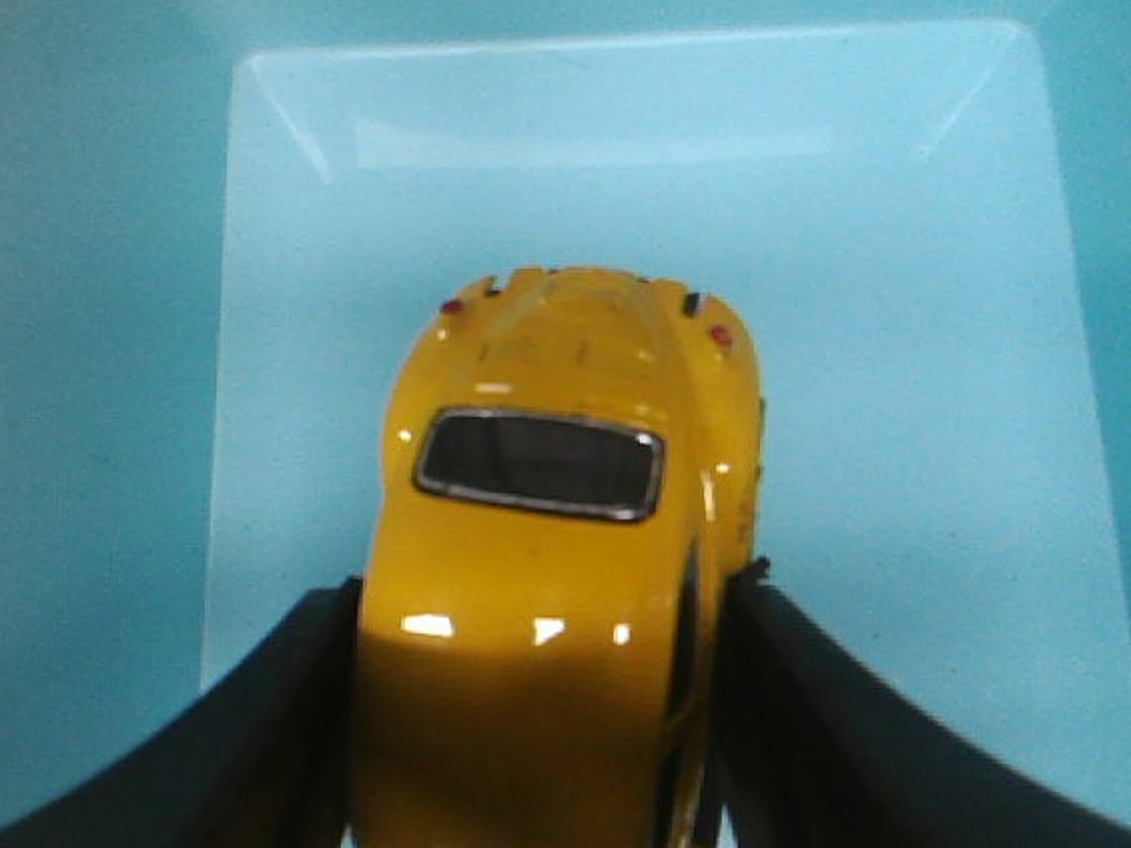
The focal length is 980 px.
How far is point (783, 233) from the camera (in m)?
0.262
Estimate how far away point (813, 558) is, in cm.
24.4
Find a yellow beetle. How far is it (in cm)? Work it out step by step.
Position in the image: (570, 448)
Opposite edges: (365, 595), (712, 634)
Size in the image = sqrt((712 - 365)^2 + (634 - 595)^2) = 349 px
Real size ≈ 4.1 cm
Distance = focal length * real size / size in the image = 980 * 4.1 / 349 = 11.5 cm
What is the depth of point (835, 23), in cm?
26.9
